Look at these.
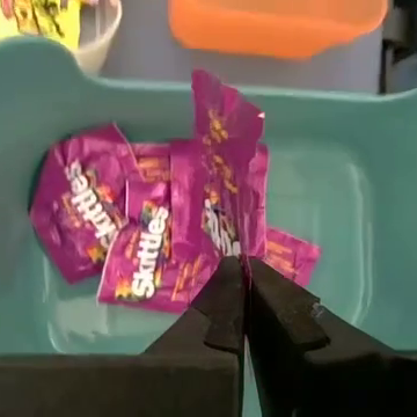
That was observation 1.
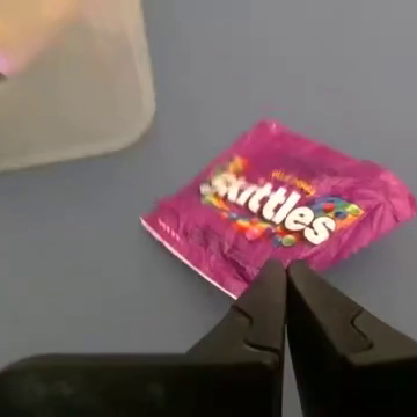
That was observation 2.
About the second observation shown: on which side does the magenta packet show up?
Right.
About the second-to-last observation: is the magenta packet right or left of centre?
Left.
